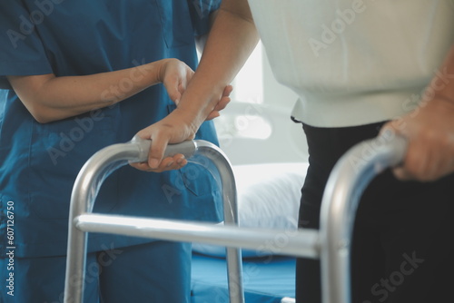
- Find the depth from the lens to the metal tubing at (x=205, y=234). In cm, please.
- 161.6 cm
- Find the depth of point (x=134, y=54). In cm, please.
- 229.6 cm
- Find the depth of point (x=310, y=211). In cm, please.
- 197.0 cm
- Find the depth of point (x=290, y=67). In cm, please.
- 190.7 cm
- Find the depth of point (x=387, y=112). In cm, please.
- 179.8 cm
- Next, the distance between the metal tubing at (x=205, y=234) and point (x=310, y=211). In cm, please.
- 40.8 cm
